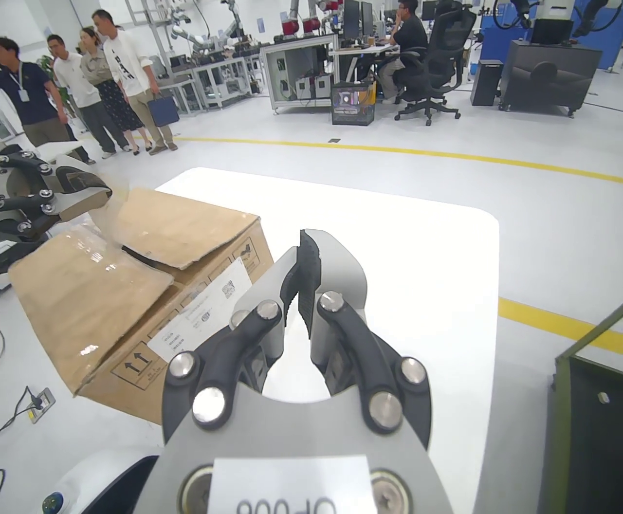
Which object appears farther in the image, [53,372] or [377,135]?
[377,135]

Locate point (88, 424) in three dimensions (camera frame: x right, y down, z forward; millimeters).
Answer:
(-827, 673, 840)

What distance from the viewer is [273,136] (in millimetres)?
2817

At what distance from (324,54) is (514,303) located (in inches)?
151.29

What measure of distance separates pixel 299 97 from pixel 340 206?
333.2 centimetres

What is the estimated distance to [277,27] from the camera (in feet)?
16.424

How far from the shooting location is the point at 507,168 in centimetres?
166.6

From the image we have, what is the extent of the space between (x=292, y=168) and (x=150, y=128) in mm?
2129

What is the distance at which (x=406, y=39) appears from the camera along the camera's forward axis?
2.534 m

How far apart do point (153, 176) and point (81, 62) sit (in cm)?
191.6

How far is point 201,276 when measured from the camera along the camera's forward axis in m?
0.255

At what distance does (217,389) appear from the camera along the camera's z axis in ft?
0.201

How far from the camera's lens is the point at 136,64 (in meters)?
2.493

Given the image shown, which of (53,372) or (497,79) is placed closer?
(53,372)

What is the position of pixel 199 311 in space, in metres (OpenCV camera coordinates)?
(-0.118, 0.070, 0.267)

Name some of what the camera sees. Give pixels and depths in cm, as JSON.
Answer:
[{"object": "label", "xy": [198, 312], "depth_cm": 26.7}, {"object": "box", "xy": [98, 291], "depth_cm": 24.4}]

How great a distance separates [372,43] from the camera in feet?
8.817

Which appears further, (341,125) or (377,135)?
(341,125)
